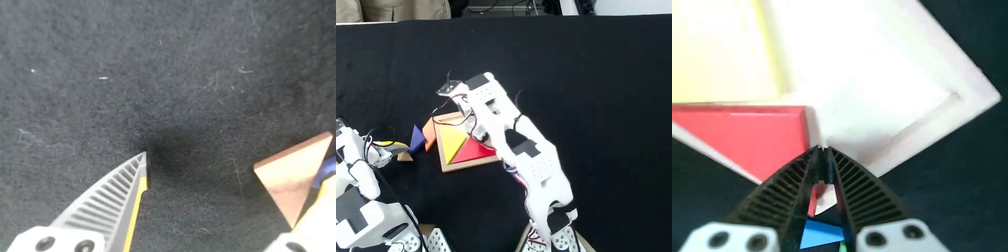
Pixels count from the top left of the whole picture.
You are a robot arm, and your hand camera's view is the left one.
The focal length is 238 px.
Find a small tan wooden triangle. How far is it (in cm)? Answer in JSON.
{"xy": [292, 178], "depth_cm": 11.7}
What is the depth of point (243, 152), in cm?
11.4
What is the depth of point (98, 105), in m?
0.102
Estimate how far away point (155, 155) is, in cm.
11.6
